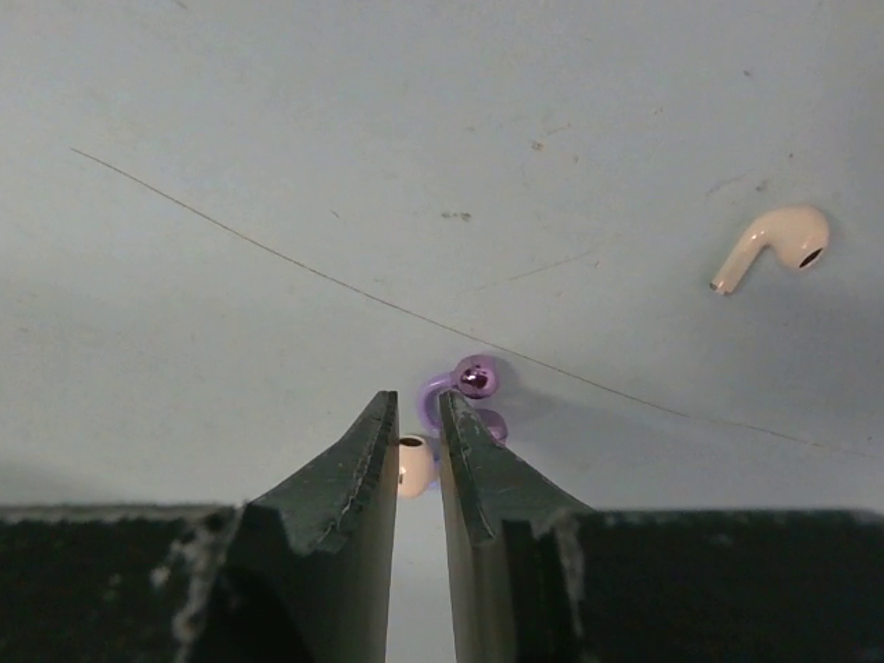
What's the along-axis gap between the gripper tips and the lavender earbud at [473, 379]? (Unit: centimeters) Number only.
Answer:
1.8
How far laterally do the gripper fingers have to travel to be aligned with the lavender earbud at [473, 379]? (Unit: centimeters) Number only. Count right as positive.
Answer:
1.6
